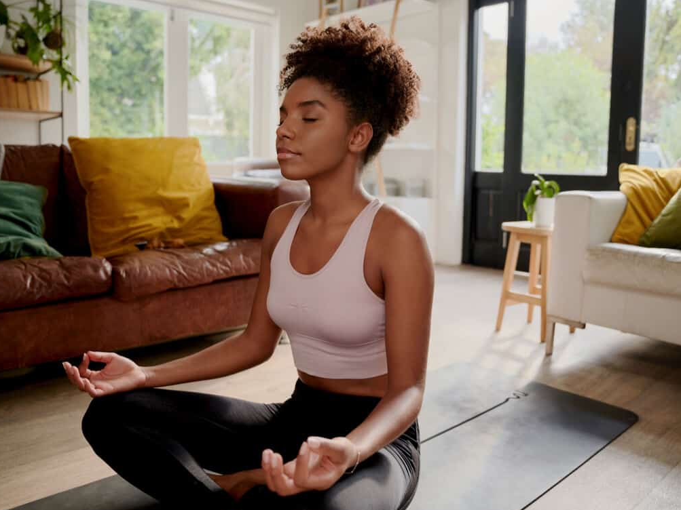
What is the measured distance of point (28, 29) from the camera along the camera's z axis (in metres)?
3.67

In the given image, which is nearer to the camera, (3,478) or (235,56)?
(3,478)

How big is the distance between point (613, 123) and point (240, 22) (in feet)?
10.1

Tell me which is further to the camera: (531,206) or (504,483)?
(531,206)

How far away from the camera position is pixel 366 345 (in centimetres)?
106

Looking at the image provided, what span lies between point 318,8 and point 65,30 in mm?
2265

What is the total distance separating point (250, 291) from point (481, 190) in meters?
2.69

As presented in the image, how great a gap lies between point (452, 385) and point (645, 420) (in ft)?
1.98

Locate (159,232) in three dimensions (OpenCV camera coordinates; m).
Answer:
(-0.77, -0.09, 2.63)

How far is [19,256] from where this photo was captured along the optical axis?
2.15m

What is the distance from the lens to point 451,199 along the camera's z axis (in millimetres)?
4737

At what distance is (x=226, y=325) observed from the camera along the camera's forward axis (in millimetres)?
2473

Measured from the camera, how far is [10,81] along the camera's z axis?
3.74m

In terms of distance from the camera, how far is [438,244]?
4883 millimetres

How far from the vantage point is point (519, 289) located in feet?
12.6

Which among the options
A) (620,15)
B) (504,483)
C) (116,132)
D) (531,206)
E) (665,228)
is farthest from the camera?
(116,132)

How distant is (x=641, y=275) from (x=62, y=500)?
1.94 meters

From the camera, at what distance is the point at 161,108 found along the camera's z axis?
4801 mm

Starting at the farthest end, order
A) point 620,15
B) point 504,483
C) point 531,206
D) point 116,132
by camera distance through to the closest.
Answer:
1. point 116,132
2. point 620,15
3. point 531,206
4. point 504,483

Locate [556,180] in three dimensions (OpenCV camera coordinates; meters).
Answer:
(1.50, -0.52, 4.22)

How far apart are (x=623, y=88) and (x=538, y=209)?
5.30 feet

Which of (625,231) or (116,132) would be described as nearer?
(625,231)

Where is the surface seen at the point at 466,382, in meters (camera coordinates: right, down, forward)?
(0.44, 0.45, 2.13)
